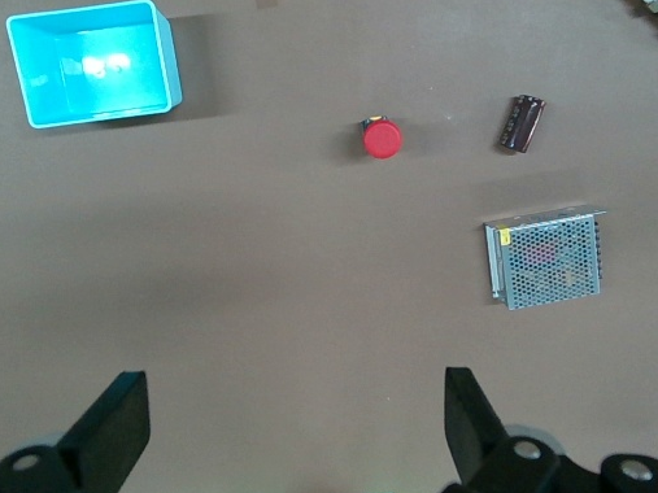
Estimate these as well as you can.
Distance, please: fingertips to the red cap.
0.365 meters

